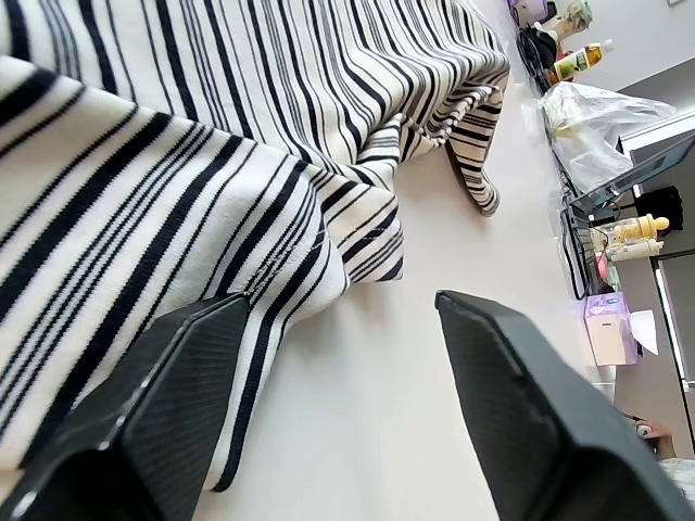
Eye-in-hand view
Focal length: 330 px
depth reading for the yellow-capped bottle at (632, 230) = 97 centimeters.
which nearer the spot at pixel (454, 70) vs the spot at pixel (656, 223) = The spot at pixel (454, 70).
depth of the spot at pixel (249, 279) = 10 centimeters.
farther from viewpoint the spot at pixel (548, 49) vs the spot at pixel (106, 239) = The spot at pixel (548, 49).
estimated depth of the spot at pixel (93, 56) = 8 centimeters.
the spot at pixel (64, 392) depth value = 7 centimeters.
